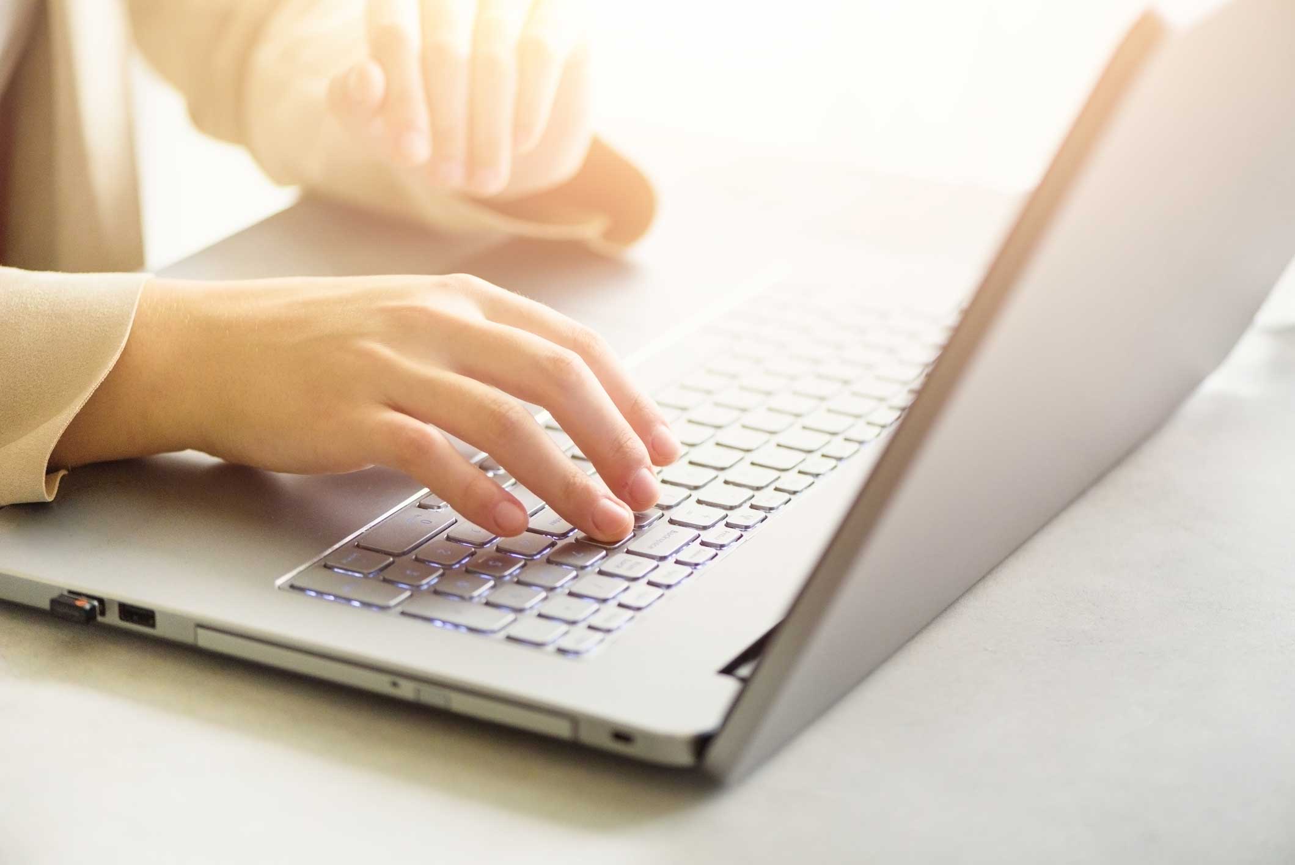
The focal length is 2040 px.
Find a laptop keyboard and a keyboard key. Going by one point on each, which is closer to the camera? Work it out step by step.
Laptop keyboard: pixel (709, 495), depth ≈ 65.7 cm
Keyboard key: pixel (349, 587), depth ≈ 59.6 cm
Compare the depths: 59.6 < 65.7
Answer: keyboard key
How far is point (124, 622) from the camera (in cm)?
59.2
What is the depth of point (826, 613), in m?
0.512
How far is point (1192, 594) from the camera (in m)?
0.634
